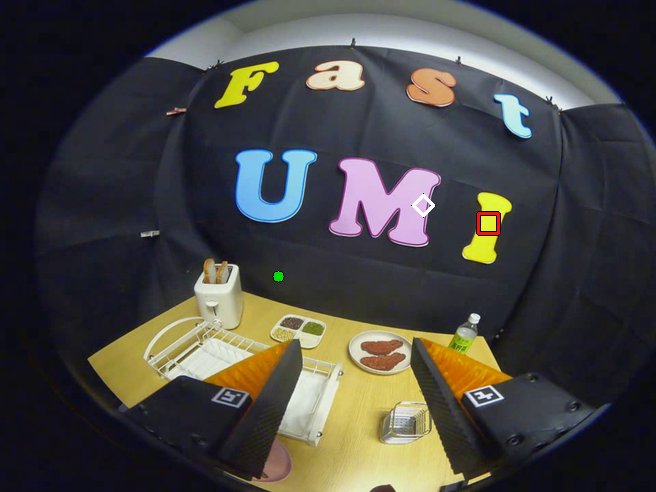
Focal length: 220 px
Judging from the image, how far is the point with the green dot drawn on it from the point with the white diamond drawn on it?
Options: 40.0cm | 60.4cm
60.4cm

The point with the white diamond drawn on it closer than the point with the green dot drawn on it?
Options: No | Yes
Yes

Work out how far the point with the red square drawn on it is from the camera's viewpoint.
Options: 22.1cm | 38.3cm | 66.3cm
66.3cm

